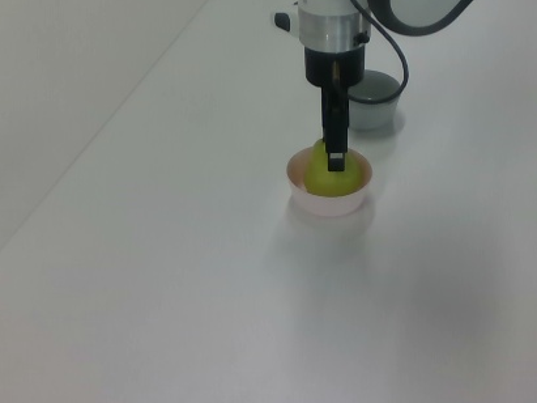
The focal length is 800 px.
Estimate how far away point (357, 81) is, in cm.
97.5
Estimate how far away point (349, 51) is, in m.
0.96
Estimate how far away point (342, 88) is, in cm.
97.0
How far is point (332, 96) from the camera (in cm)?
97.5
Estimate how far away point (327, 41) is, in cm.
93.0
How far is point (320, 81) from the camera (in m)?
0.97
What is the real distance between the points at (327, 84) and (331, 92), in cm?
1.2
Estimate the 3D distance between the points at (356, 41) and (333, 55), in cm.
5.0
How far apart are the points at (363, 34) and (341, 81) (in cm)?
6.5
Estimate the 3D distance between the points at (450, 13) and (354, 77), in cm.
18.0
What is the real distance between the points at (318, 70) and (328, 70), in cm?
1.3
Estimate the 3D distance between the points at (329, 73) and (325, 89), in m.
0.02
